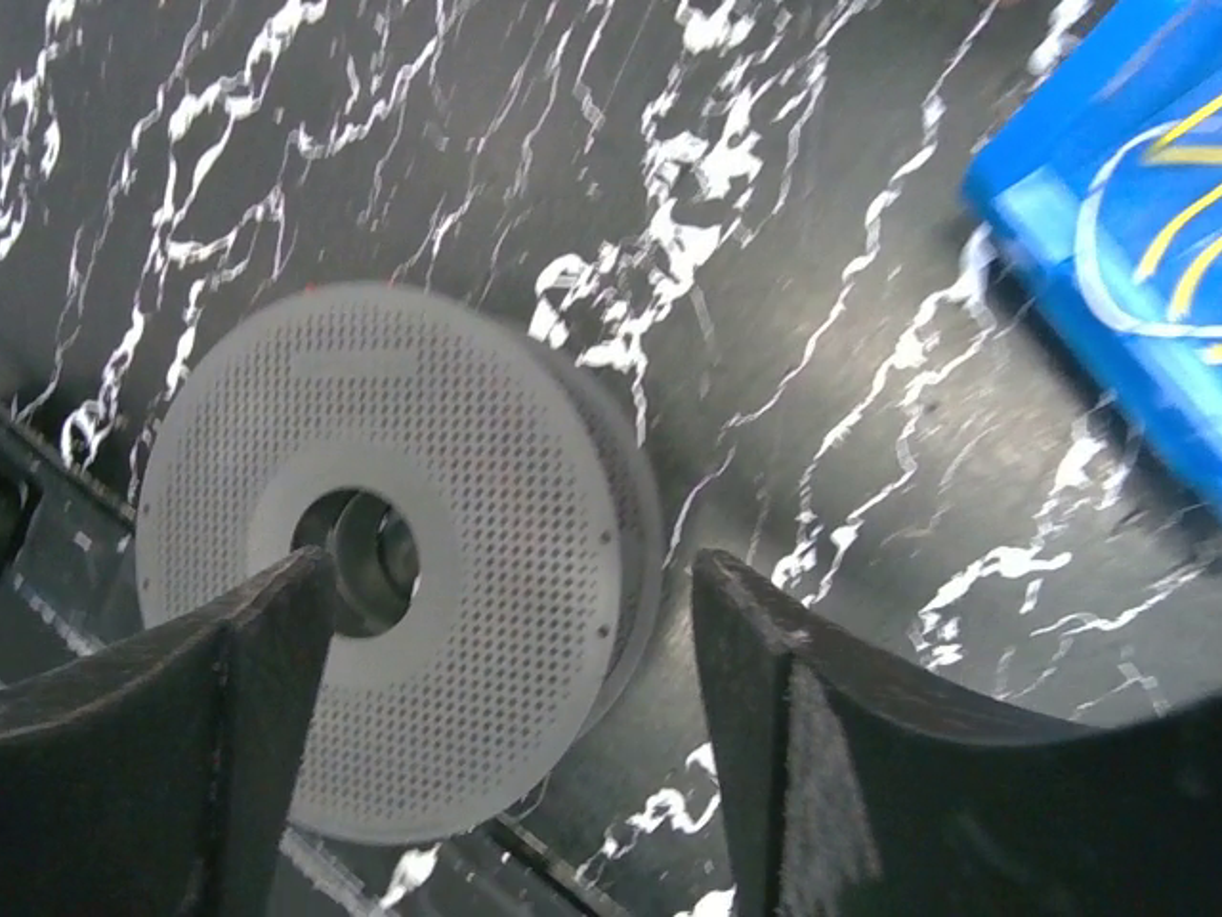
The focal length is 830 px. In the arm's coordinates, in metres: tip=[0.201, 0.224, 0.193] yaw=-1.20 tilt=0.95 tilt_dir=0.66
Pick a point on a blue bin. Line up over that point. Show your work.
Blue bin: pixel (1165, 180)
Going straight down, the gripper lands at: (701, 519)
Offset right in the image ~ 0.150 m
Offset up in the image ~ 0.108 m
Image right, in the arm's axes = (cos(yaw), sin(yaw)) = (cos(-1.20), sin(-1.20)) = (0.362, -0.932)
Image up, in the arm's axes = (-sin(yaw), cos(yaw)) = (0.932, 0.362)
Move = offset right * image right + offset up * image up = 0.150 * (0.362, -0.932) + 0.108 * (0.932, 0.362) = (0.155, -0.101) m
New position = tip + move = (0.201, 0.224) + (0.155, -0.101) = (0.356, 0.123) m
Length of the move = sqrt(0.155**2 + (-0.101)**2) = 0.185 m
Lined up before moving (within 0.02 m)? 0.185 >= 0.02, so no
